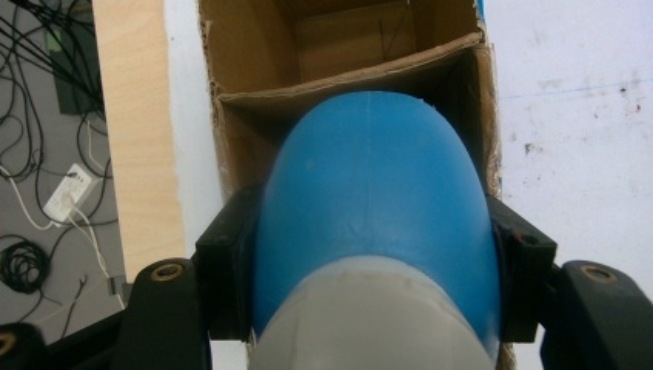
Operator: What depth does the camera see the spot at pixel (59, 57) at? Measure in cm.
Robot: 104.9 cm
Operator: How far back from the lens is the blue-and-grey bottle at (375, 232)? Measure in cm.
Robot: 7.0 cm
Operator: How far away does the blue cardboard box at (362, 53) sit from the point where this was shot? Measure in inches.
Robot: 10.7 in
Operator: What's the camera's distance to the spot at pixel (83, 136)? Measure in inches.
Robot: 43.3 in
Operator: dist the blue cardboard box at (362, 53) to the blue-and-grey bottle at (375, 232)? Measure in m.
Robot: 0.235 m
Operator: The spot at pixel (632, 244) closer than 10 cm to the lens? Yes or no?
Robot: No
